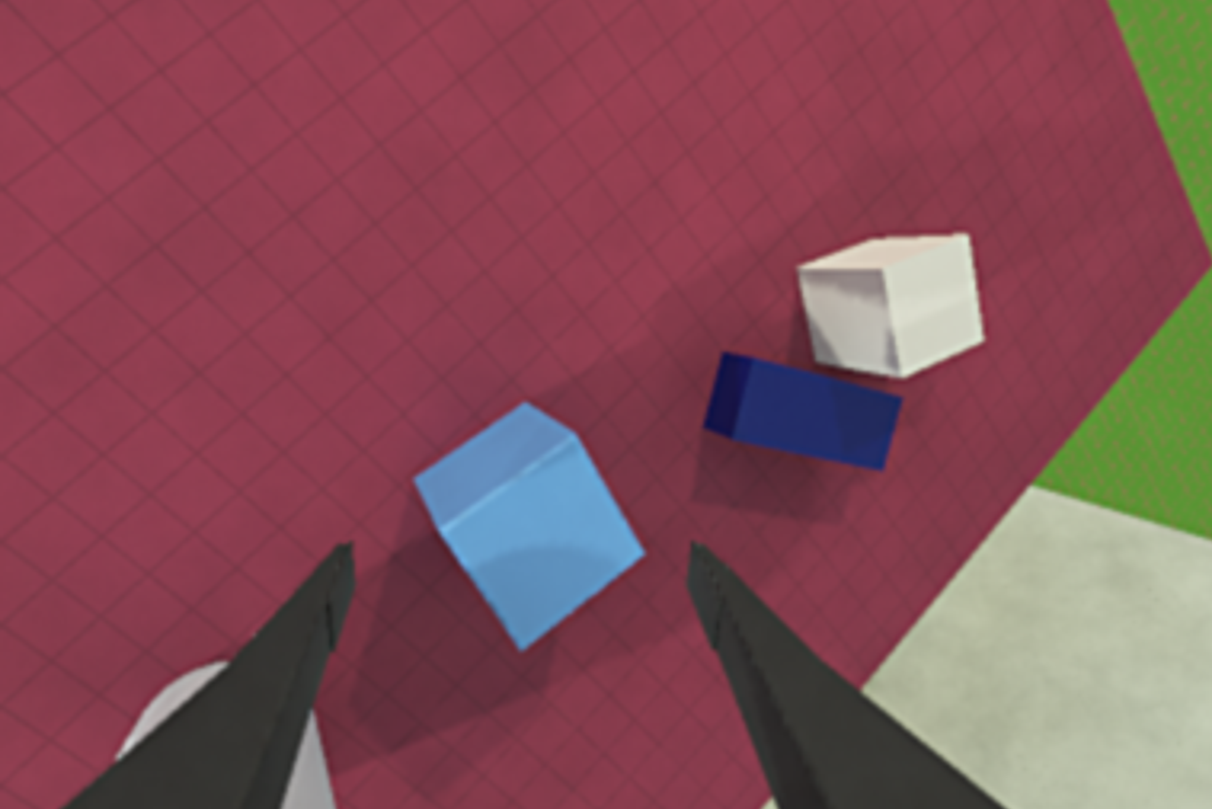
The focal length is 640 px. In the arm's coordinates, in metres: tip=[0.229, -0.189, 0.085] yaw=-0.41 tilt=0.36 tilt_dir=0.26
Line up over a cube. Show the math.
Cube: pixel (529, 519)
Spot straight below the gripper: (494, 524)
Offset right in the image: about 0.011 m
Offset up in the image: about 0.000 m
Image right, in the arm's axes = (cos(yaw), sin(yaw)) = (cos(-0.41), sin(-0.41)) = (0.917, -0.399)
Image up, in the arm's axes = (-sin(yaw), cos(yaw)) = (0.399, 0.917)
Move = offset right * image right + offset up * image up = 0.011 * (0.917, -0.399) + 0.000 * (0.399, 0.917) = (0.010, -0.004) m
Goal = tip + move = (0.229, -0.189) + (0.010, -0.004) = (0.239, -0.193) m
Distance to move = sqrt(0.010^2 + (-0.004)^2) = 0.011 m
Lined up before the move (within 0.02 m)? 0.011 < 0.02, so yes
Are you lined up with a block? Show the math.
Block: pixel (801, 410)
Spot straight below the gripper: (494, 524)
Offset right in the image: about 0.134 m
Offset up in the image: about 0.020 m
Image right, in the arm's axes = (cos(yaw), sin(yaw)) = (cos(-0.41), sin(-0.41)) = (0.917, -0.399)
Image up, in the arm's axes = (-sin(yaw), cos(yaw)) = (0.399, 0.917)
Move = offset right * image right + offset up * image up = 0.134 * (0.917, -0.399) + 0.020 * (0.399, 0.917) = (0.131, -0.035) m
Goal = tip + move = (0.229, -0.189) + (0.131, -0.035) = (0.360, -0.224) m
Distance to move = sqrt(0.131^2 + (-0.035)^2) = 0.136 m
Lined up (within 0.02 m)? 0.136 >= 0.02, so no
